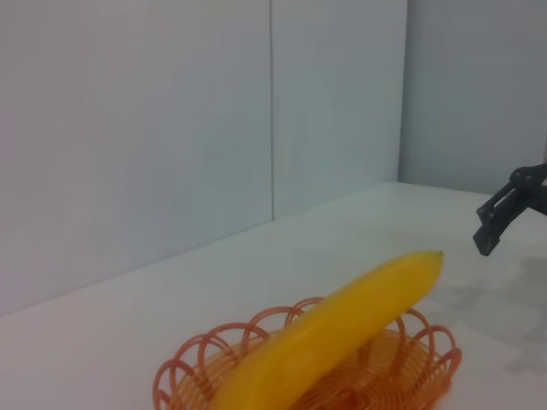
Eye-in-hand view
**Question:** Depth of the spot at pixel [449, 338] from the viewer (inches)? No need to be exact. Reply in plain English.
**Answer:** Relative to the camera, the spot at pixel [449, 338] sits at a depth of 16 inches.

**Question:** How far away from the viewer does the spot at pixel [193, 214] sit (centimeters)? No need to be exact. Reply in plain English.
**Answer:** In this image, the depth of the spot at pixel [193, 214] is roughly 59 centimeters.

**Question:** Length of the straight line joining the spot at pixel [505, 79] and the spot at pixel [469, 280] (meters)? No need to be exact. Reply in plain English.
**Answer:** The vector from the spot at pixel [505, 79] to the spot at pixel [469, 280] has a length of 0.45 meters.

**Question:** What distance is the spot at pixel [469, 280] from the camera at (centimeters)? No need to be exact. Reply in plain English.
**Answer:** The estimated depth of the spot at pixel [469, 280] from the camera is 51 centimeters.

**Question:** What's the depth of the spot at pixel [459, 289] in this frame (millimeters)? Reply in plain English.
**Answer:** From the lens, the spot at pixel [459, 289] is about 488 millimeters away.

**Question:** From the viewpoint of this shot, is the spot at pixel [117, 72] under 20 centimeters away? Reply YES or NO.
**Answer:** NO

